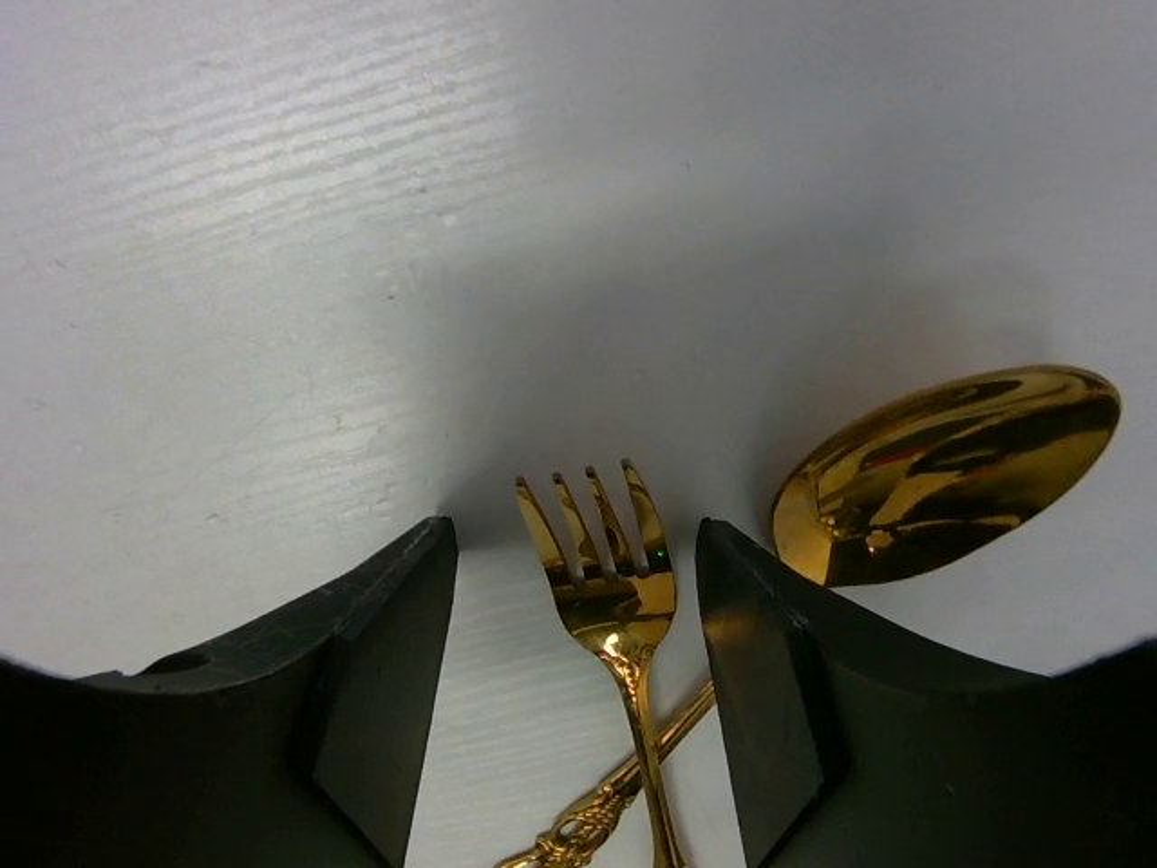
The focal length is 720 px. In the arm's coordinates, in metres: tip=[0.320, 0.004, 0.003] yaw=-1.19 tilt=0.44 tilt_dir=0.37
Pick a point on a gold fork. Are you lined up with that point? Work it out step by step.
Gold fork: at (617, 613)
Where the gripper would land: (572, 528)
Gap right in the image: about 0.009 m
Gap up in the image: about -0.020 m
Image right, in the arm's axes = (cos(yaw), sin(yaw)) = (cos(-1.19), sin(-1.19)) = (0.372, -0.928)
Image up, in the arm's axes = (-sin(yaw), cos(yaw)) = (0.928, 0.372)
Move = gap right * image right + gap up * image up = 0.009 * (0.372, -0.928) + (-0.020) * (0.928, 0.372) = (-0.015, -0.016) m
Target = tip + move = (0.320, 0.004) + (-0.015, -0.016) = (0.305, -0.012) m
Length of the move = sqrt((-0.015)^2 + (-0.016)^2) = 0.022 m
Lined up (within 0.02 m)? 0.022 >= 0.02, so no
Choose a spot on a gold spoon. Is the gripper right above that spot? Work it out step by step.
Gold spoon: at (942, 471)
Where the gripper would land: (572, 528)
Gap right in the image: about 0.062 m
Gap up in the image: about 0.025 m
Image right, in the arm's axes = (cos(yaw), sin(yaw)) = (cos(-1.19), sin(-1.19)) = (0.372, -0.928)
Image up, in the arm's axes = (-sin(yaw), cos(yaw)) = (0.928, 0.372)
Move = gap right * image right + gap up * image up = 0.062 * (0.372, -0.928) + 0.025 * (0.928, 0.372) = (0.046, -0.048) m
Target = tip + move = (0.320, 0.004) + (0.046, -0.048) = (0.366, -0.044) m
Length of the move = sqrt(0.046^2 + (-0.048)^2) = 0.066 m
Lined up (within 0.02 m)? 0.066 >= 0.02, so no
